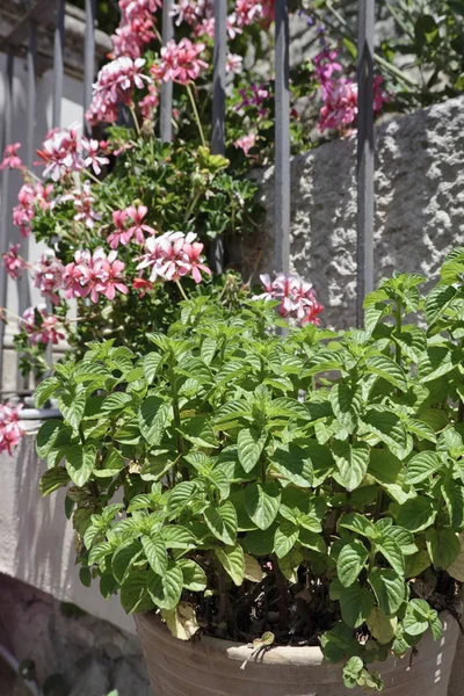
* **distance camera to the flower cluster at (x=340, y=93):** 1.681 m
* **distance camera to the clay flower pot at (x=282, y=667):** 0.993 m
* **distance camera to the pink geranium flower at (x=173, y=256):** 1.416 m
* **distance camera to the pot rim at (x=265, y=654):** 0.999 m
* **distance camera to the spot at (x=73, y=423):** 1.055 m
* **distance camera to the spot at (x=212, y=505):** 0.999 m
